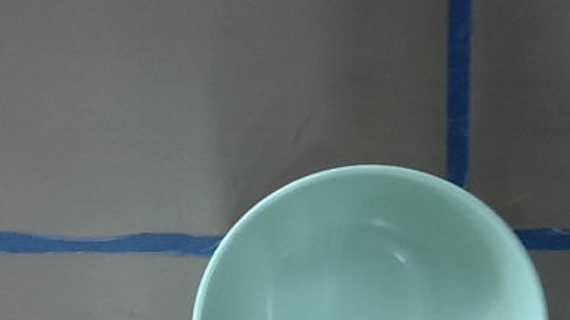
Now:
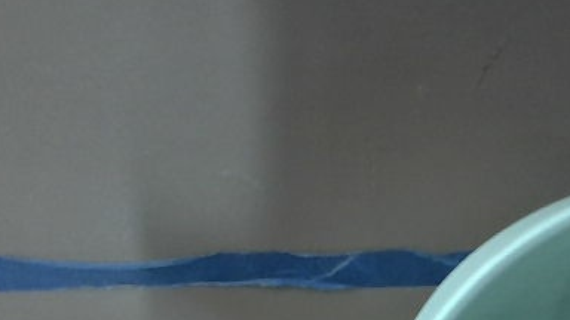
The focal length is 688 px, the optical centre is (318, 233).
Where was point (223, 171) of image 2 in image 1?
[147, 185]
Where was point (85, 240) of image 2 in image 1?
[65, 223]
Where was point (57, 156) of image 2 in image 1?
[51, 174]
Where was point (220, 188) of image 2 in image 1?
[145, 195]
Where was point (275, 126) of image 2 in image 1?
[178, 160]
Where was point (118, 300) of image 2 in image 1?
[83, 260]
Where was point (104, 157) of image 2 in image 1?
[78, 175]
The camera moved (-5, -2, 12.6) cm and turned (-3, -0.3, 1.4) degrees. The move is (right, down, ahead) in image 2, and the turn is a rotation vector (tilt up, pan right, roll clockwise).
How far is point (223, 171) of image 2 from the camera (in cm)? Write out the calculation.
Same point in image 1: (147, 185)
Lens distortion: small
With the camera's turn undone = (147, 185) rotated by (3, 0.3, -1.4) degrees = (148, 153)
Parallax in x = 148 − 223 = -75 px
Pixels from centre = 148 − 318 = -170 px
Depth = (focal length × move right − pixels from centre × move ahead) ÷ parallax = (688 × (-5) − (-170) × 12.6) ÷ (-75) = (-3440 − (-2142)) ÷ (-75) = -1298 ÷ (-75) = 17.3 cm
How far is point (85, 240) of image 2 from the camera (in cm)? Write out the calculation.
Same point in image 1: (65, 223)
Lens distortion: small
With the camera's turn undone = (65, 223) rotated by (3, 0.3, -1.4) degrees = (68, 193)
Parallax in y = 193 − 240 = -47 px
Pixels from centre = 193 − 233 = -40 px
Depth = (focal length × move down − pixels from centre × move ahead) ÷ parallax = (688 × (-2) − (-40) × 12.6) ÷ (-47) = (-1376 − (-504)) ÷ (-47) = -872 ÷ (-47) = 18.6 cm
